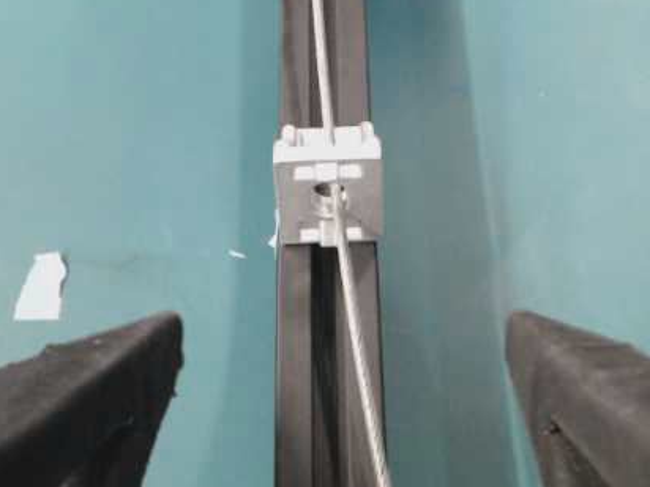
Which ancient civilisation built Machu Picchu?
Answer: The Inca
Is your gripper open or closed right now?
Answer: Open
Can you tell me whether the point at column 101, row 55 or the point at column 308, row 122 is closer to the camera? Reply in plain English.
Answer: It's the point at column 308, row 122.
Quick one: depth of the point at column 171, row 275? Reply in plain English.
Answer: The camera is 0.244 metres from the point at column 171, row 275.
Please estimate how far the point at column 101, row 55 lies from the fitting at column 328, row 189. Reply in plain English.
Answer: Approximately 0.121 metres.
Compute the depth of the fitting at column 328, row 189 in camera coordinates. Reply in plain English.
Answer: That's 0.188 metres.
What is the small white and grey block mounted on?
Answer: A dark grooved rail
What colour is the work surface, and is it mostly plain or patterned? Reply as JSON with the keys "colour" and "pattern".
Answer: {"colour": "teal", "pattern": "mostly plain"}
